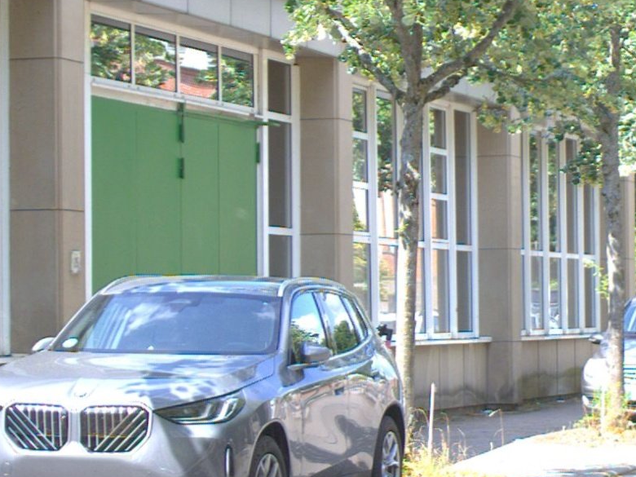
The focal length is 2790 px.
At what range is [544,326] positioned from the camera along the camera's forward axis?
132 ft

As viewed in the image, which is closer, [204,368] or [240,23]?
[204,368]

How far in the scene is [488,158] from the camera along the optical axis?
37.6 meters

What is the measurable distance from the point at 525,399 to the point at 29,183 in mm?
15510

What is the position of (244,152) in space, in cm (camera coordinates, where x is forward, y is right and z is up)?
(2822, -74, 86)

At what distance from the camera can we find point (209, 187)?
27.2m

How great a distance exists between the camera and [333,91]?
99.5 feet

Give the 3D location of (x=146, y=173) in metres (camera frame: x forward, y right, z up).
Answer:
(25.76, -1.58, 0.59)

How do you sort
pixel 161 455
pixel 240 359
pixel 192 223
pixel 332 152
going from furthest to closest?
pixel 332 152
pixel 192 223
pixel 240 359
pixel 161 455

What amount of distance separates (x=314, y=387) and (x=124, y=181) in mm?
8475

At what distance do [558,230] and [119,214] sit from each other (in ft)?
56.6

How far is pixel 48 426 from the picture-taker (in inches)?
634

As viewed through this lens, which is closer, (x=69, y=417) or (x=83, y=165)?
(x=69, y=417)

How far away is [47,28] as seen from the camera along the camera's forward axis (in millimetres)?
23102

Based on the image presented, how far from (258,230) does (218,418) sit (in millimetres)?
12581

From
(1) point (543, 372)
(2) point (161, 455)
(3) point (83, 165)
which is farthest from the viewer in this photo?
(1) point (543, 372)

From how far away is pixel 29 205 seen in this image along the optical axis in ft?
75.8

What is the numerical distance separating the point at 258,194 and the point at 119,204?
3832 millimetres

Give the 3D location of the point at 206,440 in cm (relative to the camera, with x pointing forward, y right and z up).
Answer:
(1596, -63, -115)

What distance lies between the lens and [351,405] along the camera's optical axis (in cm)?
1746

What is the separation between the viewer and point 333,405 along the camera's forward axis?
1741 cm

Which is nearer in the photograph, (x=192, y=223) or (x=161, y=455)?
(x=161, y=455)

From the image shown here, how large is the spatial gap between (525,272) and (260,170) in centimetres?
957
